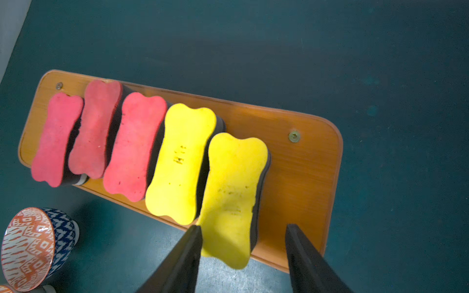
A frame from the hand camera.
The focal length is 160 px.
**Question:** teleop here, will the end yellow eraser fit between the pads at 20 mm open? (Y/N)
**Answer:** N

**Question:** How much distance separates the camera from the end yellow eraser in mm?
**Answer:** approximately 96 mm

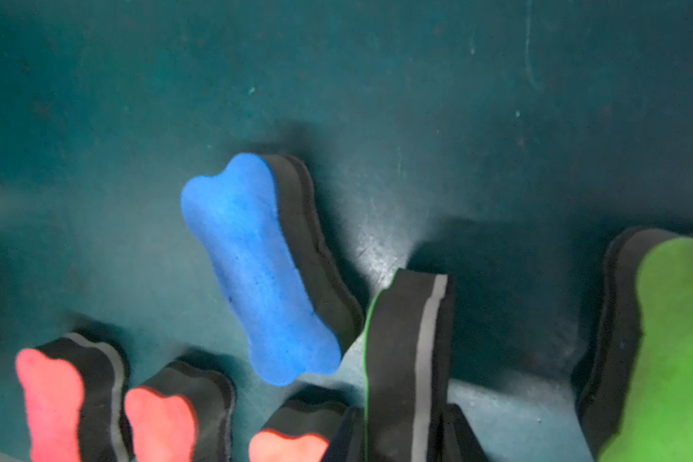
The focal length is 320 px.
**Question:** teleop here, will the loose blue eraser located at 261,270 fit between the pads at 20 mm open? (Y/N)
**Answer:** N

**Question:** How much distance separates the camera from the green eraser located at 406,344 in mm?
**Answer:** approximately 82 mm

